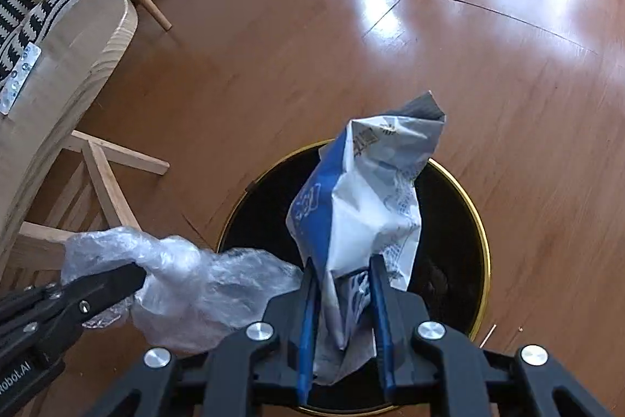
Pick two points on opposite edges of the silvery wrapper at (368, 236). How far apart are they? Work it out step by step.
Real span ≈ 5.1 cm
Edges: (287, 219), (416, 247)
Span in the image = √((416 − 287)² + (247 − 219)²) = 132 px
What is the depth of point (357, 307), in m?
0.103
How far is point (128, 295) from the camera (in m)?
0.132
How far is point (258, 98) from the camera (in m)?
0.767
